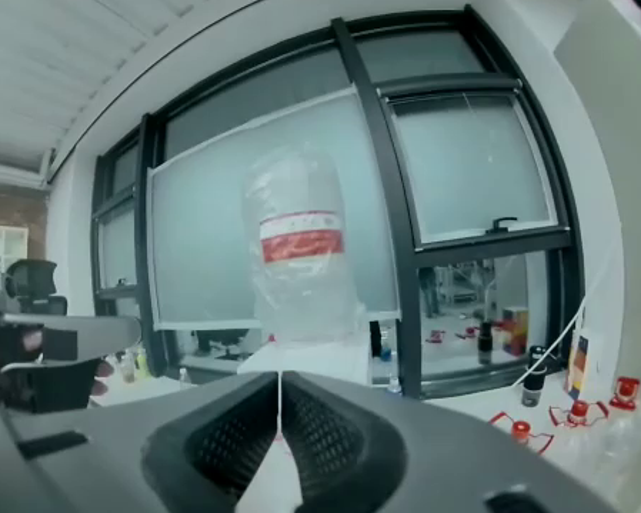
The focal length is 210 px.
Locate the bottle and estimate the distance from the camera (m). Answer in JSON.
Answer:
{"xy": [303, 260], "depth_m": 0.447}

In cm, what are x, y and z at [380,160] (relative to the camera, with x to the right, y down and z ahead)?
(27.3, -41.9, 92.5)

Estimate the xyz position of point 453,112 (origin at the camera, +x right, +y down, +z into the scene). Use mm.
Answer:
(698, -719, 936)

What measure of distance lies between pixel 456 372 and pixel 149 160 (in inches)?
97.41

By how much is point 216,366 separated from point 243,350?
0.905 ft

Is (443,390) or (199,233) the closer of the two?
(443,390)

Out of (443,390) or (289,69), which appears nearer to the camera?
(443,390)

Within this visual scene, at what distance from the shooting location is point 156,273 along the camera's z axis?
1.250 metres

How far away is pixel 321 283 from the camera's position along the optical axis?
1.514 ft

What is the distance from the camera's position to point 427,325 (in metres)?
1.059

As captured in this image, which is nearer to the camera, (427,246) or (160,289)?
(427,246)

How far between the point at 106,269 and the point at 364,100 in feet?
7.892

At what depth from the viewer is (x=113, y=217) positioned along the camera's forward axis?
4.594 ft

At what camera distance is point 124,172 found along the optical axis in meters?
1.484

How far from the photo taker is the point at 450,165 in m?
0.939

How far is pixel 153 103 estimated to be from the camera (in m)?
1.216

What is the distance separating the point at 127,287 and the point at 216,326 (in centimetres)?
90.2

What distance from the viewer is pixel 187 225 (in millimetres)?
1201
